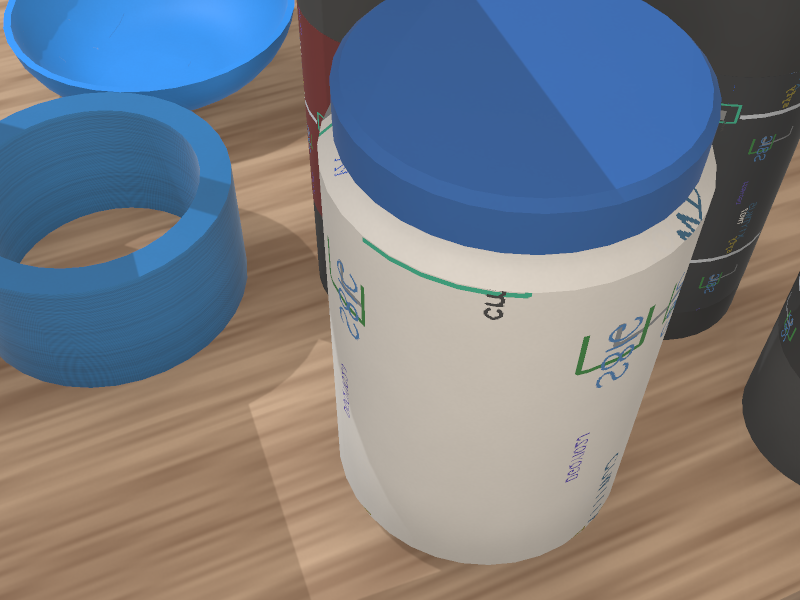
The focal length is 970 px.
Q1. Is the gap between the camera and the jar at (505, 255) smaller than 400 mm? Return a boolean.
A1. true

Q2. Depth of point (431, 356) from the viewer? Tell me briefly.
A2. The z-distance from the camera to point (431, 356) is 211 mm.

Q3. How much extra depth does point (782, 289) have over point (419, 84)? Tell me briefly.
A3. From the viewpoint, point (782, 289) is farther than point (419, 84) by approximately 159 mm.

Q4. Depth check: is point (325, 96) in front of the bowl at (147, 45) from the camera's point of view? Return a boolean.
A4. true

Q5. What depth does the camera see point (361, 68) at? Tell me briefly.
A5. Relative to the camera, point (361, 68) sits at a depth of 202 mm.

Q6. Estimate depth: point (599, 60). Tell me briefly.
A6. Point (599, 60) sits 204 mm from the camera.

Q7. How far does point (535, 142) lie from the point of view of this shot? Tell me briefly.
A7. Looking through the camera, point (535, 142) is about 187 mm away.

